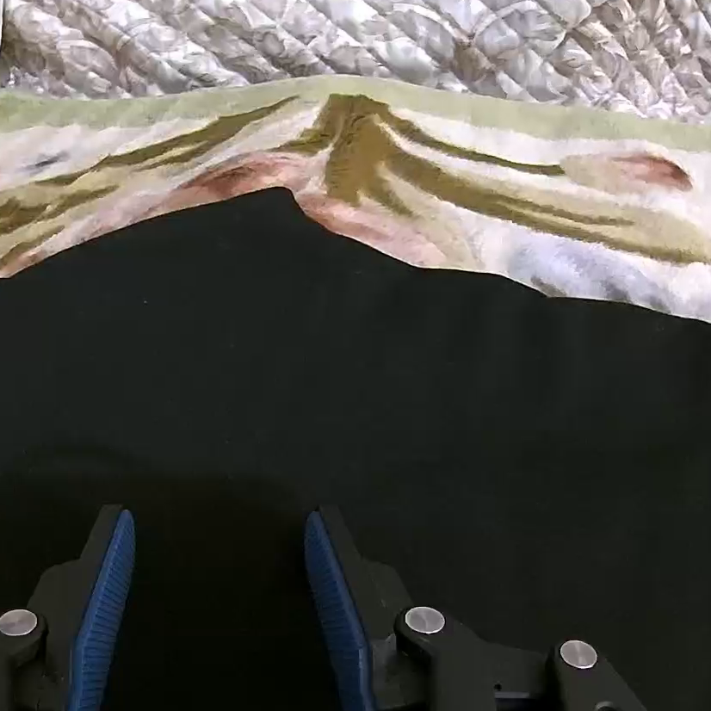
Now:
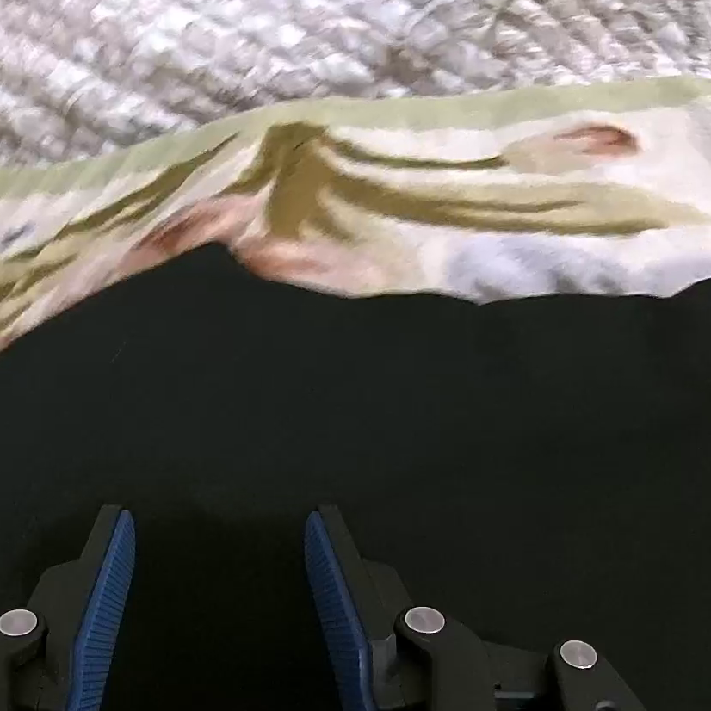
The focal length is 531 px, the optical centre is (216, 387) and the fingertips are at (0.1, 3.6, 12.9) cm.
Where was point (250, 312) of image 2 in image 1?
[295, 271]
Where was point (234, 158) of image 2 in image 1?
[292, 118]
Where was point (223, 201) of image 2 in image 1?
[280, 156]
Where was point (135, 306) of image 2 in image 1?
[176, 248]
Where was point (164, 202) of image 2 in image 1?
[215, 149]
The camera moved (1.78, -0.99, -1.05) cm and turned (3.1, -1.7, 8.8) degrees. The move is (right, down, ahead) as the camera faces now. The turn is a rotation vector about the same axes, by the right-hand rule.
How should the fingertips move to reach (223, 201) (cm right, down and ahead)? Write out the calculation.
Same point in image 1: (280, 156)
Lens distortion: large, but it has little effect on this depth
With the camera's turn undone = (280, 156) rotated by (-3.1, 1.7, -8.8) degrees = (261, 181)
Shift in x = 261 - 223 = 38 px
Pixels from centre = 261 - 216 = 45 px
Depth = (focal length · move right - pixels from centre · move ahead) / shift = (531 · 1.78 - 45 · (-1.05)) / 38 = (945.18 - (-47.25)) / 38 = 992.43 / 38 = 26.1 cm
Right of the camera ≈ 0.4 cm
Down from the camera ≈ -9.5 cm
From the fingertips = (right, down, depth) - fingertips = (0.4, -9.5, 26.1) - (0.1, 3.6, 12.9) = (0.3, -13.1, 13.2) cm
Between the fingers? no
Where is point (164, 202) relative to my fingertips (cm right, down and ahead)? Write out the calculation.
Same point in image 1: (215, 149)
Lens distortion: large, but it has little effect on this depth
With the camera's turn undone = (215, 149) rotated by (-3.1, 1.7, -8.8) degrees = (197, 184)
Shift in x = 197 - 164 = 33 px
Pixels from centre = 197 - 216 = -19 px
Depth = (focal length · move right - pixels from centre · move ahead) / shift = (531 · 1.78 - (-19) · (-1.05)) / 33 = (945.18 - 19.95) / 33 = 925.23 / 33 = 28.0 cm
Right of the camera ≈ -2.9 cm
Down from the camera ≈ -10.2 cm
From the fingertips = (right, down, depth) - fingertips = (-2.9, -10.2, 28.0) - (0.1, 3.6, 12.9) = (-3.0, -13.8, 15.1) cm
Between the fingers? no
